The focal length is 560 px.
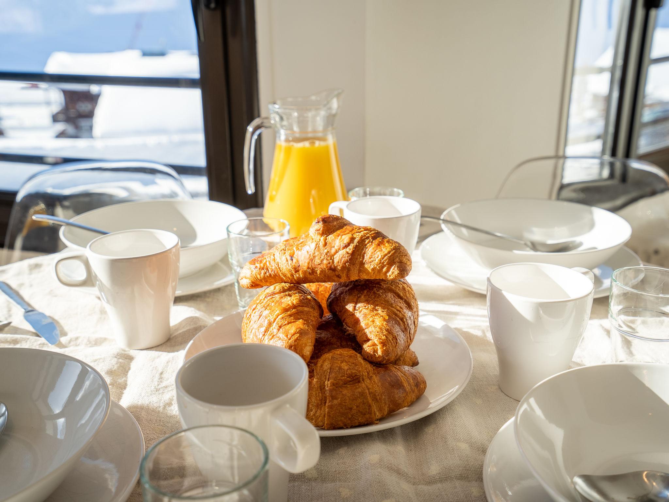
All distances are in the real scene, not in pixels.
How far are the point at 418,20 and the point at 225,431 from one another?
147 centimetres

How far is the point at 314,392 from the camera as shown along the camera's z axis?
432 millimetres

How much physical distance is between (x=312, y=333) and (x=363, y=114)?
4.04ft

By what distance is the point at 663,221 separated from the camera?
114 centimetres

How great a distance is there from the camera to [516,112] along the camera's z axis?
5.49 ft

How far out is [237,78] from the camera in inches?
56.9

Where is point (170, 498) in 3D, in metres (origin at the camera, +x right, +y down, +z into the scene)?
(-0.08, 0.11, 0.26)

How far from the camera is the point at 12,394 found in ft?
1.44

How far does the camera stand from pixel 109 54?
5.67 feet

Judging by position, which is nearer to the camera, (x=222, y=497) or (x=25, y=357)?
(x=222, y=497)

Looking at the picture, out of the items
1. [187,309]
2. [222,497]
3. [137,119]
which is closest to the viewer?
[222,497]

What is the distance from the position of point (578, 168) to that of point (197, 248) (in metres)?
1.13

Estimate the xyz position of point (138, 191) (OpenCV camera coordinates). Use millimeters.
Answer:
(-449, -137, 1281)

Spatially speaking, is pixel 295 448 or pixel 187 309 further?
pixel 187 309

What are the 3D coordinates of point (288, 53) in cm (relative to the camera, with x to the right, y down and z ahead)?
(-12, -50, 142)

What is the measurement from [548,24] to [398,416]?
1.50m

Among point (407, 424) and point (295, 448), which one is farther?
point (407, 424)

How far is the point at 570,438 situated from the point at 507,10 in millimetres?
1439

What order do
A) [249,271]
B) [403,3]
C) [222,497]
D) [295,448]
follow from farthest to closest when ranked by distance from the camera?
[403,3] > [249,271] > [295,448] > [222,497]

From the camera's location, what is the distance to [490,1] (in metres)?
1.53

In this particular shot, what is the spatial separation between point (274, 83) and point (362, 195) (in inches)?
29.1

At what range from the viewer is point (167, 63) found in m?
1.64

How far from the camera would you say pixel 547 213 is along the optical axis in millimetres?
873
